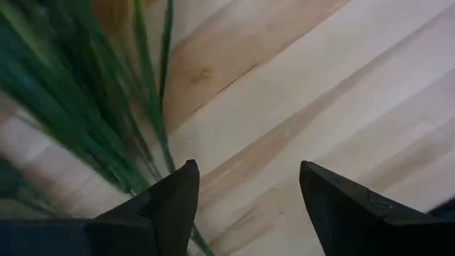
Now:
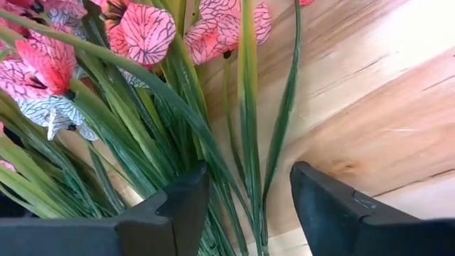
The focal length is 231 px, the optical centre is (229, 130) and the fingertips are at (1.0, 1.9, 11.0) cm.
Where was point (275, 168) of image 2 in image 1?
[165, 78]
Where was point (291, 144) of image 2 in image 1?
[171, 53]
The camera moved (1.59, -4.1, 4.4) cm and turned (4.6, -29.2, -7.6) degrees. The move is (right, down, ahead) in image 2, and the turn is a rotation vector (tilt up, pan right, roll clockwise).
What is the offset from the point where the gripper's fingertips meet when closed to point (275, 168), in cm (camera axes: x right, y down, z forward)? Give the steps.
Match in image 1: (165, 78)
Lens distortion: small
Corrected for the turn = (165, 78) rotated by (-4.6, 29.2, 7.6) degrees = (291, 98)
Parallax in y = 98 - 168 = -70 px
Pixels from centre = 98 - 130 = -32 px
Depth = (focal length · move down - pixels from centre · move ahead) / parallax = (231 · (-4.1) - (-32) · 4.4) / (-70) = (-947.1 - (-140.8)) / (-70) = -806.3 / (-70) = 11.5 cm
Right of the camera = (x - centre x) · depth / focal length = (275 - 229) · 11.5 / 231 = 2.3 cm
Down from the camera = (y - centre y) · depth / focal length = (168 - 130) · 11.5 / 231 = 1.9 cm
From the fingertips = (right, down, depth) - fingertips = (2.3, 1.9, 11.5) - (1.0, 1.9, 11.0) = (1.3, 0.0, 0.5) cm
Between the fingers? maybe
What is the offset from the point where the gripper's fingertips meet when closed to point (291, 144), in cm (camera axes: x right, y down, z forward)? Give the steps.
Match in image 1: (171, 53)
Lens distortion: small
Corrected for the turn = (171, 53) rotated by (-4.6, 29.2, 7.6) degrees = (301, 73)
Parallax in y = 73 - 144 = -71 px
Pixels from centre = 73 - 130 = -57 px
Depth = (focal length · move down - pixels from centre · move ahead) / parallax = (231 · (-4.1) - (-57) · 4.4) / (-71) = (-947.1 - (-250.8)) / (-71) = -696.3 / (-71) = 9.8 cm
Right of the camera = (x - centre x) · depth / focal length = (291 - 229) · 9.8 / 231 = 2.6 cm
Down from the camera = (y - centre y) · depth / focal length = (144 - 130) · 9.8 / 231 = 0.6 cm
From the fingertips = (right, down, depth) - fingertips = (2.6, 0.6, 9.8) - (1.0, 1.9, 11.0) = (1.6, -1.3, -1.2) cm
Between the fingers? maybe
